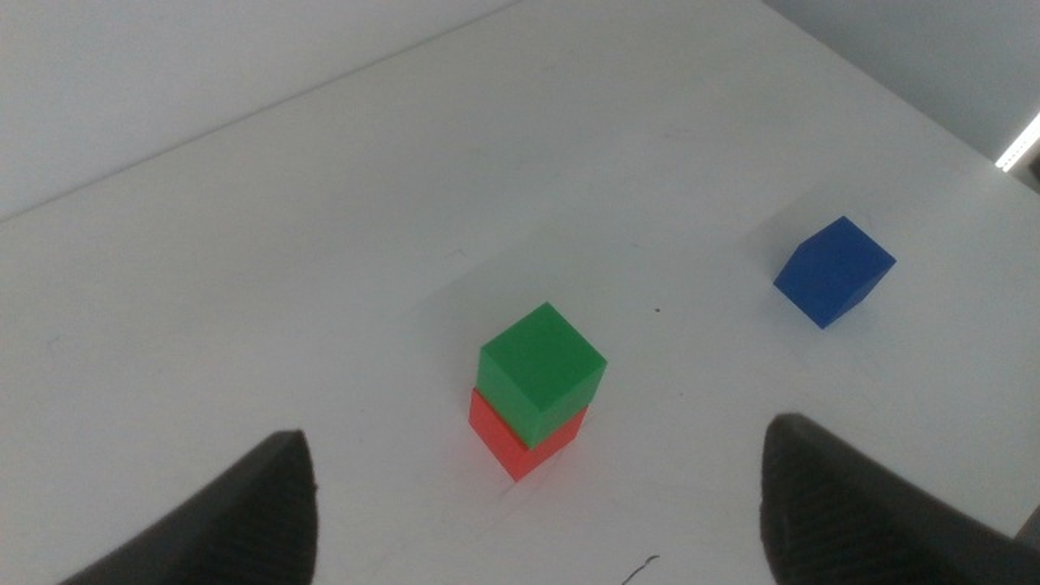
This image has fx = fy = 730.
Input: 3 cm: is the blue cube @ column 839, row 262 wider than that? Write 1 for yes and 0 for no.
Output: 1
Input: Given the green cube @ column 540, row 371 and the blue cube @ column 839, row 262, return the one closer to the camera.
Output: the green cube
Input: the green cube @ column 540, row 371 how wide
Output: ~6.5 cm
